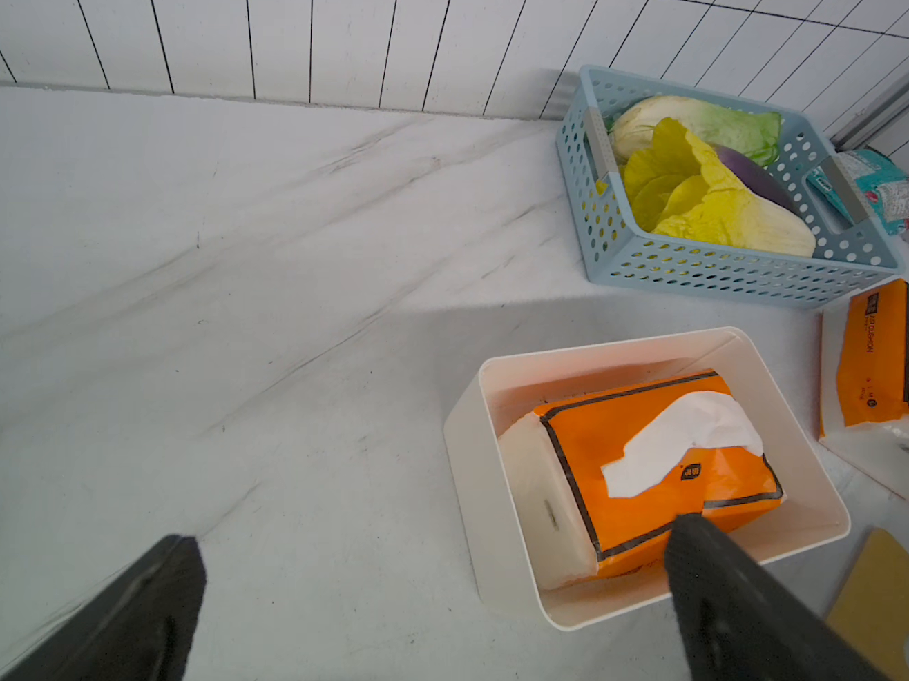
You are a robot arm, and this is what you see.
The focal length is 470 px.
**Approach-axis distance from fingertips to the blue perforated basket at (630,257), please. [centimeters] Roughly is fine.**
about 31 cm

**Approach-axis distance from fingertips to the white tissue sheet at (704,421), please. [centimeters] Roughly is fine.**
about 15 cm

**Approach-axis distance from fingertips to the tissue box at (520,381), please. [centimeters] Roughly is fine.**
about 19 cm

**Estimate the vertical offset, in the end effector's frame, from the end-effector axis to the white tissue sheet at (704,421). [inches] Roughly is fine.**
4 in down

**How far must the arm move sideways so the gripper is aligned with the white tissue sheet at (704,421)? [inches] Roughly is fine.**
7 in right

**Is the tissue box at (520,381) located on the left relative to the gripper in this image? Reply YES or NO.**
NO

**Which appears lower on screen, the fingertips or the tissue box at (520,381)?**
the fingertips

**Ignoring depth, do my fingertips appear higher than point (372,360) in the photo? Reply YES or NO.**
NO

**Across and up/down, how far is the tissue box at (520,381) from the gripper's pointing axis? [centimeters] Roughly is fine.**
8 cm right, then 11 cm down

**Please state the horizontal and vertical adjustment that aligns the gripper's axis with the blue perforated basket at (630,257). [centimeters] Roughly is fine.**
19 cm right, then 7 cm down

